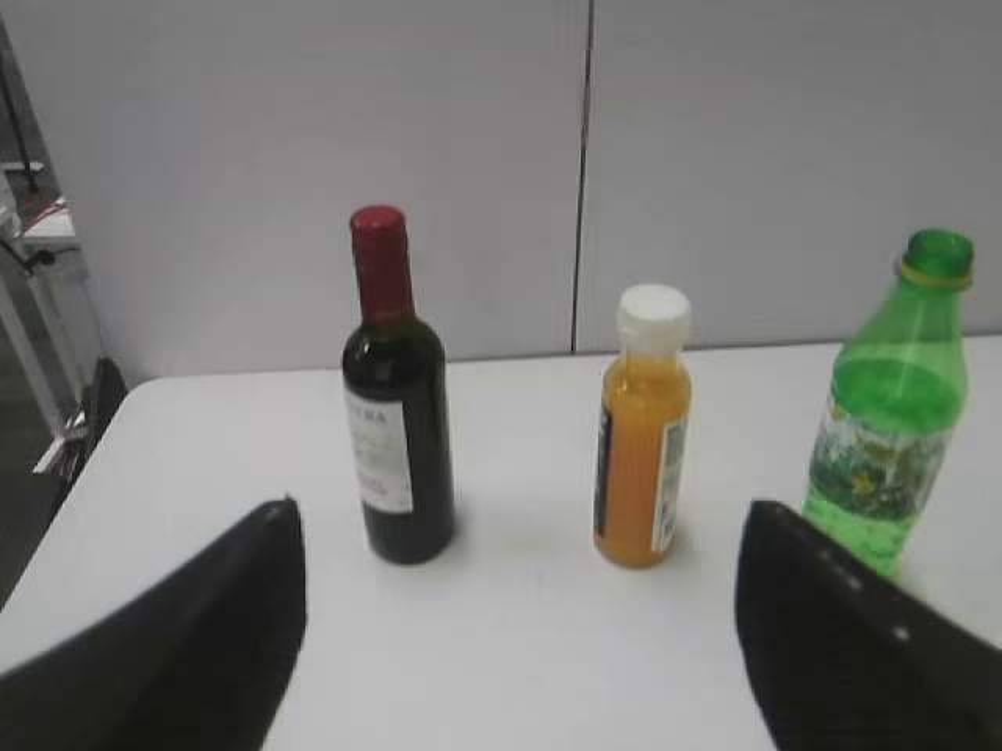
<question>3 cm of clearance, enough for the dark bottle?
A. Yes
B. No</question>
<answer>B</answer>
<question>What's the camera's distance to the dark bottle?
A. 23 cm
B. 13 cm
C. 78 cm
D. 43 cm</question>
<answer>D</answer>
